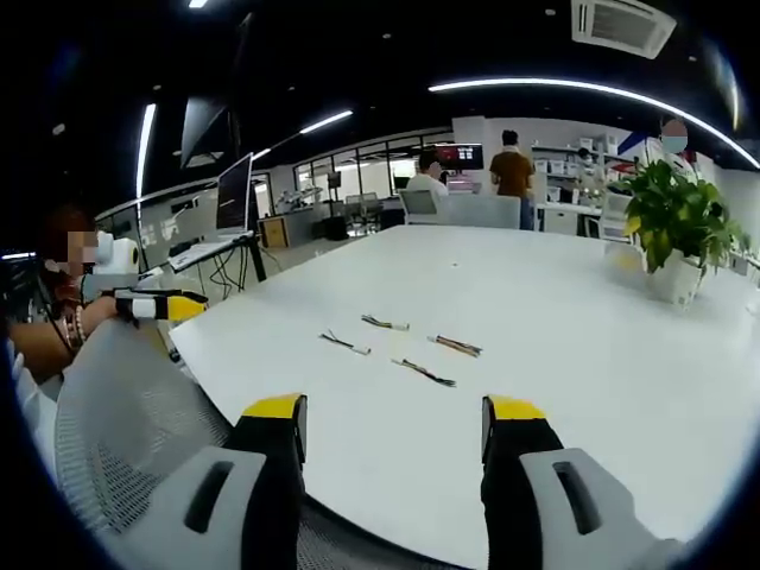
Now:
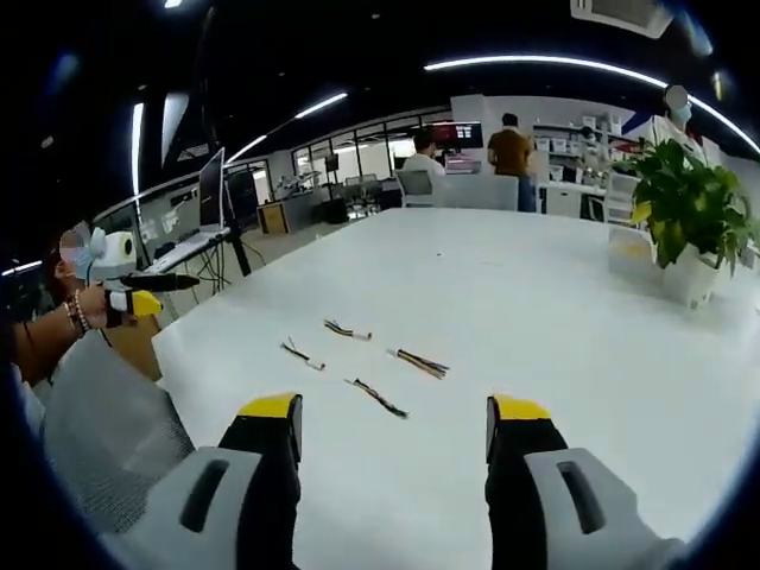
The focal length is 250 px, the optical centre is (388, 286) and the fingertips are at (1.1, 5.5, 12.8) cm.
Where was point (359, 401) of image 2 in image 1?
[405, 377]
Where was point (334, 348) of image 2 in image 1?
[376, 337]
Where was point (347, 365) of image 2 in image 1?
[391, 349]
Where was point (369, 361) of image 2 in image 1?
[412, 346]
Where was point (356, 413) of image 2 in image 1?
[403, 387]
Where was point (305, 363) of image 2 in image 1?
[350, 350]
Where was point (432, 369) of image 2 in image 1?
[470, 351]
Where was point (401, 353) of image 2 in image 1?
[440, 338]
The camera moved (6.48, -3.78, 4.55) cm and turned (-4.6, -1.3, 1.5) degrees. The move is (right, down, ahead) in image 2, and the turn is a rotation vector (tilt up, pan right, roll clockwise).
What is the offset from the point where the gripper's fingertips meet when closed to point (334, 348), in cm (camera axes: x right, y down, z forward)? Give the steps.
Match in image 1: (376, 337)
Lens distortion: small
Corrected for the turn = (376, 337) rotated by (4.6, 1.3, -1.5) degrees = (383, 317)
Disparity in x = 383 − 334 = 49 px
Pixels from centre = 383 − 388 = -5 px
Depth = (focal length × move right − pixels from centre × move ahead) ÷ disparity = (250 × 6.48 − (-5) × 4.55) ÷ 49 = (1620 − (-22.75)) ÷ 49 = 1642.75 ÷ 49 = 33.5 cm
Right of the camera ≈ -7.6 cm
Down from the camera ≈ 8.6 cm
Offset = (right, down, depth) − fingertips = (-7.6, 8.6, 33.5) − (1.1, 5.5, 12.8) = (-8.7, 3.1, 20.7) cm
Between the fingers? no
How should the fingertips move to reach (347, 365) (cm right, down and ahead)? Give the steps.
Match in image 1: (391, 349)
Lens distortion: small
Corrected for the turn = (391, 349) rotated by (4.6, 1.3, -1.5) degrees = (398, 328)
Disparity in x = 398 − 347 = 51 px
Pixels from centre = 398 − 388 = 10 px
Depth = (focal length × move right − pixels from centre × move ahead) ÷ disparity = (250 × 6.48 − 10 × 4.55) ÷ 51 = (1620 − 45.5) ÷ 51 = 1574.5 ÷ 51 = 30.9 cm
Right of the camera ≈ -5.3 cm
Down from the camera ≈ 10.1 cm
Offset = (right, down, depth) − fingertips = (-5.3, 10.1, 30.9) − (1.1, 5.5, 12.8) = (-6.4, 4.6, 18.1) cm
Between the fingers? no
